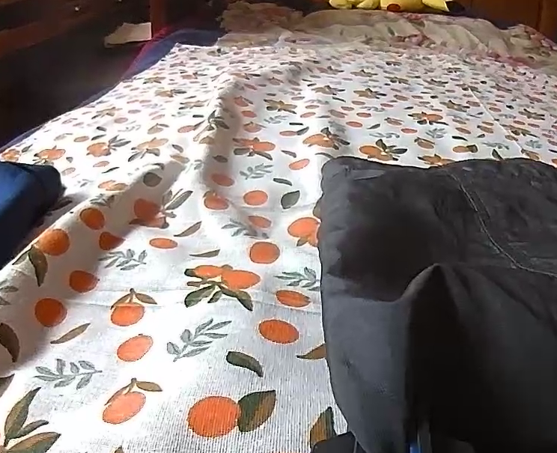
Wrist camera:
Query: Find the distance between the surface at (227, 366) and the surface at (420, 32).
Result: 152.3 centimetres.
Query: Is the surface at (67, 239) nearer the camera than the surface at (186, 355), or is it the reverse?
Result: The surface at (186, 355).
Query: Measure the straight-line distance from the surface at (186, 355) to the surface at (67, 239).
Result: 14.2 centimetres.
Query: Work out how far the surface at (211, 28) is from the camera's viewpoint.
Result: 137.6 centimetres.
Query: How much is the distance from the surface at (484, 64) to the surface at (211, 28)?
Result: 83.5 centimetres.
